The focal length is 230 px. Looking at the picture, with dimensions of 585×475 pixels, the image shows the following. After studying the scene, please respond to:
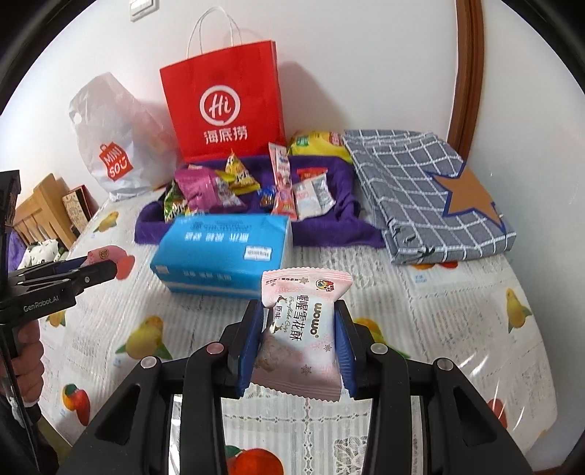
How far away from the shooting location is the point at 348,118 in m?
0.472

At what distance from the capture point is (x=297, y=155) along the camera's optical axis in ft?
1.357

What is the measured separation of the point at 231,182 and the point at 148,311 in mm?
233

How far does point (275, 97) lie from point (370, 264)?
32.4 centimetres

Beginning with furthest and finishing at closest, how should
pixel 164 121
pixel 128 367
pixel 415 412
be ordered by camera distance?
1. pixel 164 121
2. pixel 128 367
3. pixel 415 412

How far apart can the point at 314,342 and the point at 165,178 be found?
0.509 metres

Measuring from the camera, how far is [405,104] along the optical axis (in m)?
0.432

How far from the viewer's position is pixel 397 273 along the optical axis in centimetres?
25.8

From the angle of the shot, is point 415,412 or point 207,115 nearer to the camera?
point 415,412

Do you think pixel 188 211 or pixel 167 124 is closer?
pixel 188 211

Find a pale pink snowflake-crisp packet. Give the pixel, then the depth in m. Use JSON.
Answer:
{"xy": [303, 328], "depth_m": 0.103}

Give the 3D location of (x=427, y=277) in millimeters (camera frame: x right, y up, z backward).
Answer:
(166, -37, -250)

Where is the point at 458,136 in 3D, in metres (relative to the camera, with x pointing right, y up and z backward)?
(0.438, 0.305, -0.436)

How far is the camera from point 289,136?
505 mm

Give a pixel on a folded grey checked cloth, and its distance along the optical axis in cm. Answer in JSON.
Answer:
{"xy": [431, 193], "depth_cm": 33.6}

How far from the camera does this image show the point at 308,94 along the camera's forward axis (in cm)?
43.3

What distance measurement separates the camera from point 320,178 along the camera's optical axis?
0.349m

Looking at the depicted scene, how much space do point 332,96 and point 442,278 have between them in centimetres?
45.0

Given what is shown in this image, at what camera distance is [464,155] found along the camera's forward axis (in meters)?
0.455
